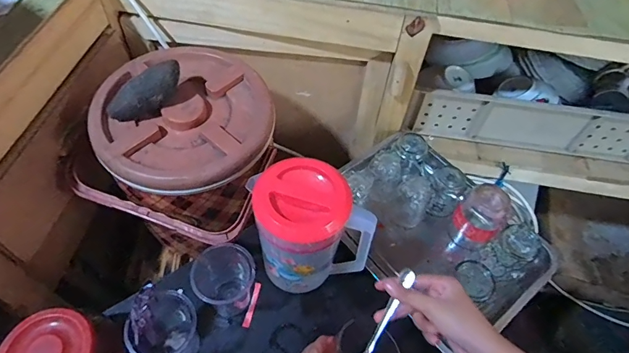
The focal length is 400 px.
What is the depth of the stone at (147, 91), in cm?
58.9
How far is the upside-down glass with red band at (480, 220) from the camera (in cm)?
69.9
